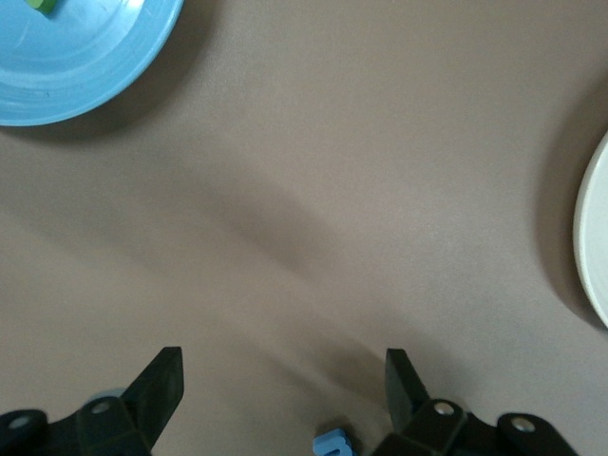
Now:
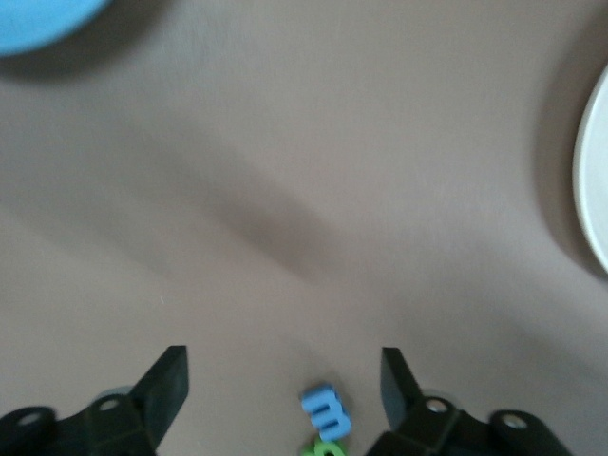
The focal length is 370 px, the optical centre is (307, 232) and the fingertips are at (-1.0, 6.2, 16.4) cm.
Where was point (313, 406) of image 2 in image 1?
[324, 449]
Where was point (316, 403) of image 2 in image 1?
[327, 446]
